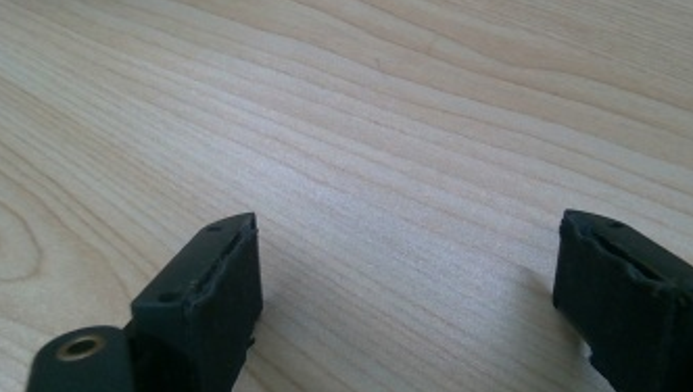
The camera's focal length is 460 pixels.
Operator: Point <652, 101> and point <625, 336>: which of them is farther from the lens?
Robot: Point <652, 101>.
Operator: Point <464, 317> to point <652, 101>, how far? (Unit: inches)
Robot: 3.5 inches.
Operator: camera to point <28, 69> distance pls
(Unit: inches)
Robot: 5.8 inches.
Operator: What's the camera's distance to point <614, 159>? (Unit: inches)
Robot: 4.7 inches.
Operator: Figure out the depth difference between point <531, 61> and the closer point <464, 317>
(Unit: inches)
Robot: 1.6 inches.
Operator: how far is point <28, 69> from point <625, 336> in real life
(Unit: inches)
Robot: 6.9 inches.
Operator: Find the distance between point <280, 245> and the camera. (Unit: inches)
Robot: 4.4 inches.
